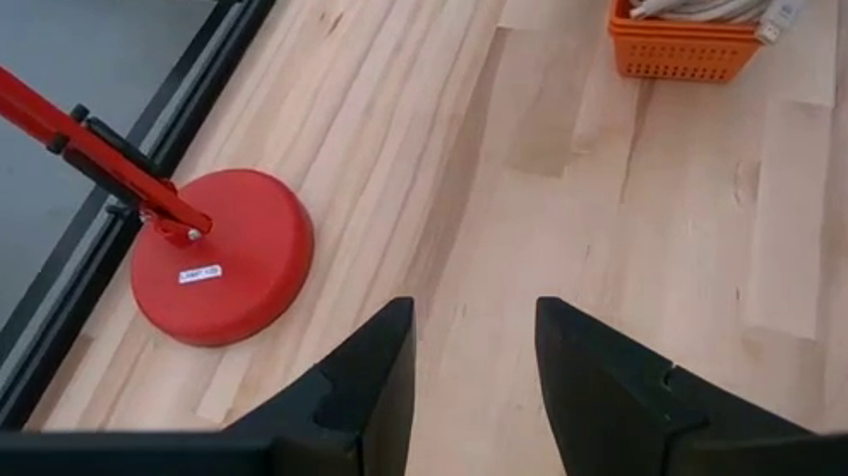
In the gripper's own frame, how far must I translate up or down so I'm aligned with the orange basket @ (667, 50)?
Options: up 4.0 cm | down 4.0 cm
up 4.0 cm
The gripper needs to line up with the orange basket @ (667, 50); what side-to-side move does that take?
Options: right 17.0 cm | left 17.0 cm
right 17.0 cm
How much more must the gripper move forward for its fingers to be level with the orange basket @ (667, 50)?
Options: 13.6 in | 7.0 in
13.6 in
